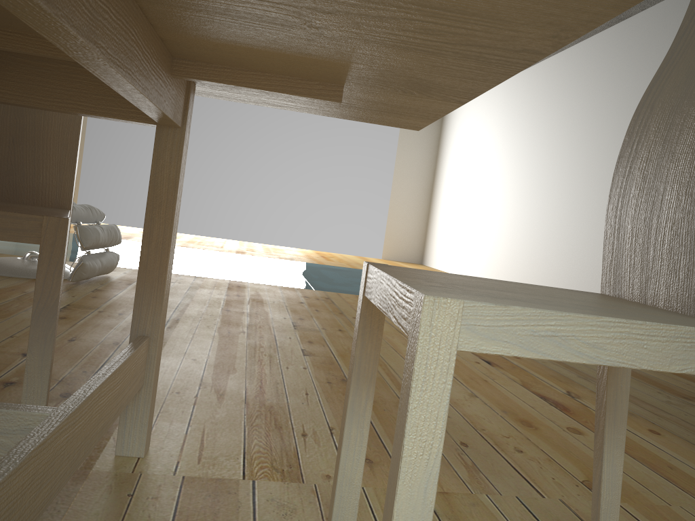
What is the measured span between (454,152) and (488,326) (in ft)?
27.3

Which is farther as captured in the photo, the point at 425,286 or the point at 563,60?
the point at 563,60

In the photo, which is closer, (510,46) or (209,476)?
(510,46)

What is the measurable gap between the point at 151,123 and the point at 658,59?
14.5 feet

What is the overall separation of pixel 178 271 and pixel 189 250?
1.88 meters

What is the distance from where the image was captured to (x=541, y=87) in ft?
20.5

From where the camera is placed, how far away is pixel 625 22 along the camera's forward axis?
4.92m

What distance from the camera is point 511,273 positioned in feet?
20.9

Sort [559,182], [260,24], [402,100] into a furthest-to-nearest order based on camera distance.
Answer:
1. [559,182]
2. [402,100]
3. [260,24]

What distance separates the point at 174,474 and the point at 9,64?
2.63 ft

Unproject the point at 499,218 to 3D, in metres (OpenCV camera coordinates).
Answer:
(1.73, -0.28, 6.84)

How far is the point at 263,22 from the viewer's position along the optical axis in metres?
0.72

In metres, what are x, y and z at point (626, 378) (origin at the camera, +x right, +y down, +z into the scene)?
(0.45, 0.22, 0.97)

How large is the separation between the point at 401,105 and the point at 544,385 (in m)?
1.51

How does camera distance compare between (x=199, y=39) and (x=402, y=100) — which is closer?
(x=199, y=39)

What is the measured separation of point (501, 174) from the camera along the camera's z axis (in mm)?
6940

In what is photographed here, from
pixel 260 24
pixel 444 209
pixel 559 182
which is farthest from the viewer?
pixel 444 209

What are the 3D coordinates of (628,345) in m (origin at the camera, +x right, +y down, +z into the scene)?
(0.29, 0.11, 0.61)

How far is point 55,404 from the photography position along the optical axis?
1.36 metres

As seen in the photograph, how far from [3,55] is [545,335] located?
41.1 inches

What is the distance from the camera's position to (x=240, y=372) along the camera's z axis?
6.02 ft

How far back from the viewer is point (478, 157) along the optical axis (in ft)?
25.4

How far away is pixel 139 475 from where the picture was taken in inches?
42.1
